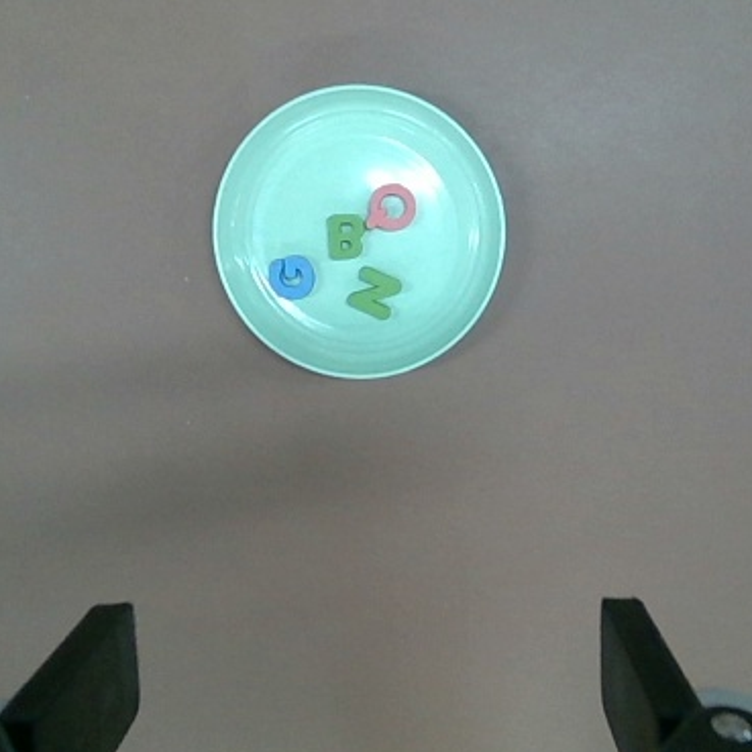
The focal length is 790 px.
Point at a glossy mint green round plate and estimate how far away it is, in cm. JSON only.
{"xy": [359, 221], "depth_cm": 54.9}
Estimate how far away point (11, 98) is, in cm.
54.6
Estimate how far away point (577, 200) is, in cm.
55.5
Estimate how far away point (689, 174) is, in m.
0.552
